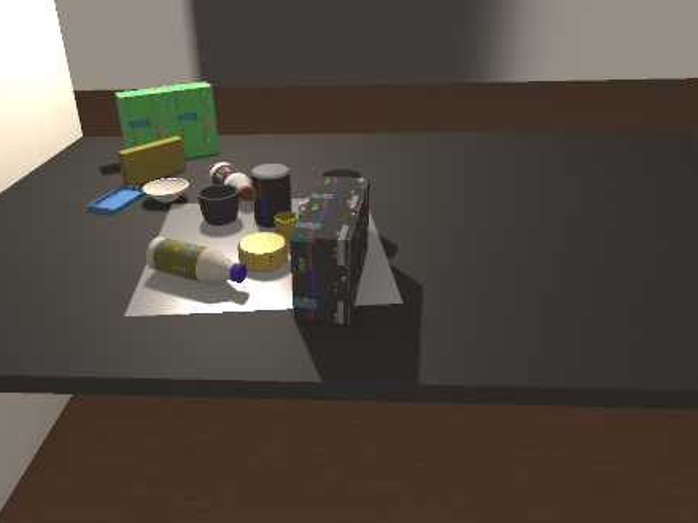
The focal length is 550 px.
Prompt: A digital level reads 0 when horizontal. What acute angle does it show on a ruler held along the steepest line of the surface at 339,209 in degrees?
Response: 0°

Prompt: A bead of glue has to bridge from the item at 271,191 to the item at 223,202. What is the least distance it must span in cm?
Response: 3.2 centimetres

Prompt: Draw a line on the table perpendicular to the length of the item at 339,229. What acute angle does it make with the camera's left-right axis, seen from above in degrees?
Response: 8°

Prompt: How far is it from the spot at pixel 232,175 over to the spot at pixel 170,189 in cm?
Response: 16.6 centimetres

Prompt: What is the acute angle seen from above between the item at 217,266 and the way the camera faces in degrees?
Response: 68°

